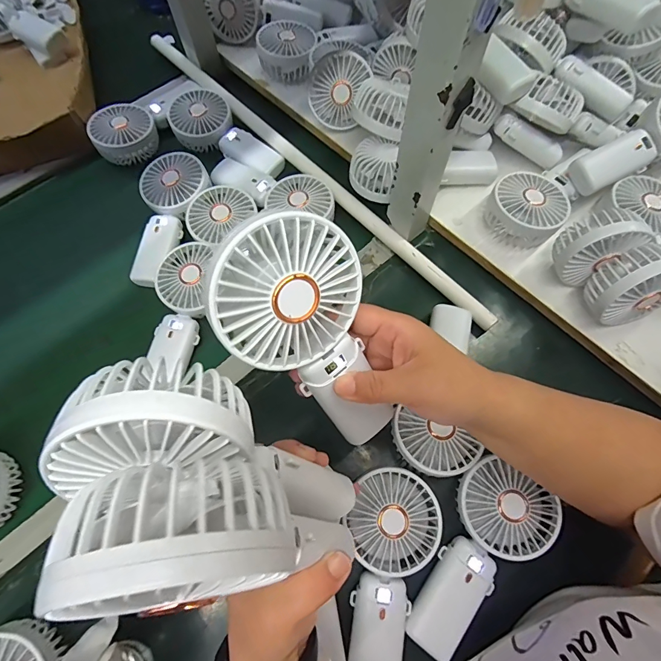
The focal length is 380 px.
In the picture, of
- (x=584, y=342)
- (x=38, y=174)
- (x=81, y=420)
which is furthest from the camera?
(x=38, y=174)

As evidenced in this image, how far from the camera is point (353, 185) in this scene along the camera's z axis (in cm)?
48.7

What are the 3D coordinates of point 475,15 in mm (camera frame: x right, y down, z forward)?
(93, -202, 247)

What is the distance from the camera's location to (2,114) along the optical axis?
22.44 inches

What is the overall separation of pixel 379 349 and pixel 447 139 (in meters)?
0.22

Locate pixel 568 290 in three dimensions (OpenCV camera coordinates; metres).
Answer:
(0.272, -0.046, 0.440)

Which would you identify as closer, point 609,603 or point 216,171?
point 609,603

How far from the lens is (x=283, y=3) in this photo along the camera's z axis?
0.57 m

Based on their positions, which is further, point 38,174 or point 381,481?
point 38,174

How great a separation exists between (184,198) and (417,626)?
0.52 m

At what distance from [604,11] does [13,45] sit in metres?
0.88

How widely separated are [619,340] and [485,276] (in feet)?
0.51

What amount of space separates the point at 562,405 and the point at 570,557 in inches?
7.16

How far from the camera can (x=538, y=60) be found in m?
0.45

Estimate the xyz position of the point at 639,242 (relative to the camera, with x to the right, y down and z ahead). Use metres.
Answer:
(0.304, -0.086, 0.378)

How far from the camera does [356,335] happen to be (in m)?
0.27

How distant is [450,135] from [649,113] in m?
0.30

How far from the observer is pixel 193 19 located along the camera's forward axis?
1.804ft

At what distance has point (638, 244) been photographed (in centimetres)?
37.9

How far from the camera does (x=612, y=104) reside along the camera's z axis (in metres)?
0.45

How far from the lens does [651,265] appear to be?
0.36m

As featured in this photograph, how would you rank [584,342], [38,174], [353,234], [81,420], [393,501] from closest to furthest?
[81,420] → [393,501] → [584,342] → [353,234] → [38,174]

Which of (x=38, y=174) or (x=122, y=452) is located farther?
(x=38, y=174)
